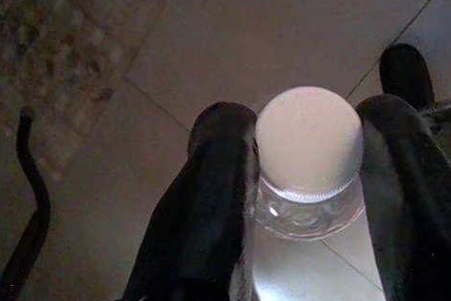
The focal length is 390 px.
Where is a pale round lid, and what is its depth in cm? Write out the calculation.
Pixel: (309, 133)
Edge pixels: (301, 88), (319, 200)
Size in the image = √((319 − 301)² + (200 − 88)²) = 113 px
Actual size ≈ 2.7 cm
Depth = focal length × actual size ÷ size in the image = 390 × 2.7 ÷ 113 = 9.3 cm
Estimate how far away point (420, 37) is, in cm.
59.3
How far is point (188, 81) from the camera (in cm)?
71.5
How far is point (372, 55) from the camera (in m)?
0.616
